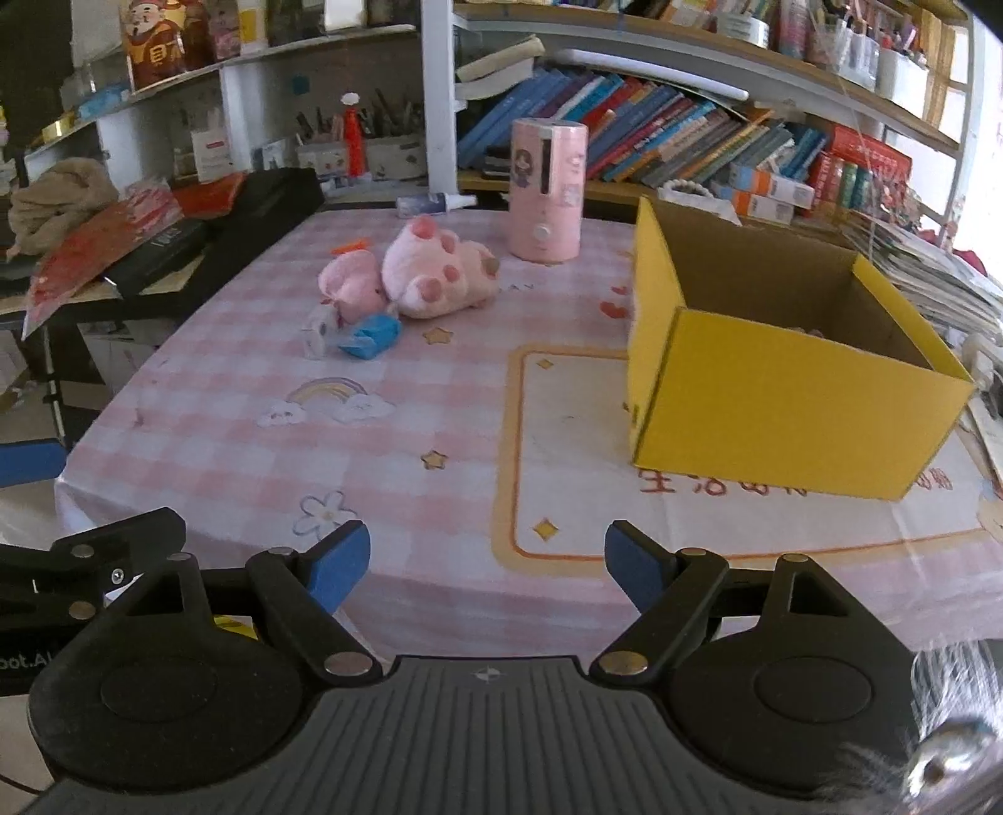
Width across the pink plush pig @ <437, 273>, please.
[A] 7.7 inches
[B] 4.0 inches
[B] 4.0 inches
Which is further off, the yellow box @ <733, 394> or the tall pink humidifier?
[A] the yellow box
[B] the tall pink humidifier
[B] the tall pink humidifier
